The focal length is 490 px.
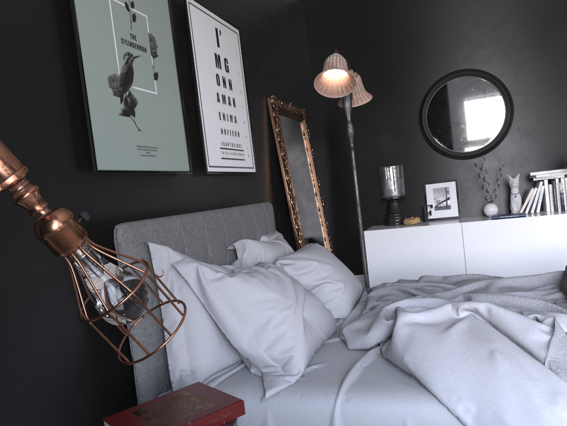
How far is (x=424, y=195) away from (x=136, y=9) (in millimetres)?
3702

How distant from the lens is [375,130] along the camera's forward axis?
5.44m

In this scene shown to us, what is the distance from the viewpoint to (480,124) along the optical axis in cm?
505

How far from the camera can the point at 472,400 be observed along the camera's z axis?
5.38 feet

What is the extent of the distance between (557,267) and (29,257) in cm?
426

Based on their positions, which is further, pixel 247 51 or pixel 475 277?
pixel 247 51

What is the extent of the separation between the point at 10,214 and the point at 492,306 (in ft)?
5.95

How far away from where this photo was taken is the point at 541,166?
4927mm

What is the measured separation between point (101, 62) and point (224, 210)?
3.60 feet

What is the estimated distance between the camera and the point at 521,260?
4.47 meters

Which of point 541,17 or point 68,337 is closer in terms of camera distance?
point 68,337

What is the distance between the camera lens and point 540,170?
4.94m

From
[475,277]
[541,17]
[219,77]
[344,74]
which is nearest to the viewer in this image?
[475,277]

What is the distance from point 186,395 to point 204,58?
2157 millimetres

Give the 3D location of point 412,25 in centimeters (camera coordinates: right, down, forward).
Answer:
(137, -209, 521)

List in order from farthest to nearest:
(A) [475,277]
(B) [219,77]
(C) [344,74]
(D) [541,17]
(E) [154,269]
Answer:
(D) [541,17], (C) [344,74], (B) [219,77], (A) [475,277], (E) [154,269]

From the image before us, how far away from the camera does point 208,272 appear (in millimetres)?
2131

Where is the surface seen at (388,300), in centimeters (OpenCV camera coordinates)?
(58, 43, 270)

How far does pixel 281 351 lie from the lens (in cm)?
204

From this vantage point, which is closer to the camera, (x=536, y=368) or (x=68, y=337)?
(x=536, y=368)

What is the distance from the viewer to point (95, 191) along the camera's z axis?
211 cm

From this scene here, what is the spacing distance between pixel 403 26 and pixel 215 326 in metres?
4.31

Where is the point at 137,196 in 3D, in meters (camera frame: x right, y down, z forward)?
(-0.71, -0.13, 2.38)
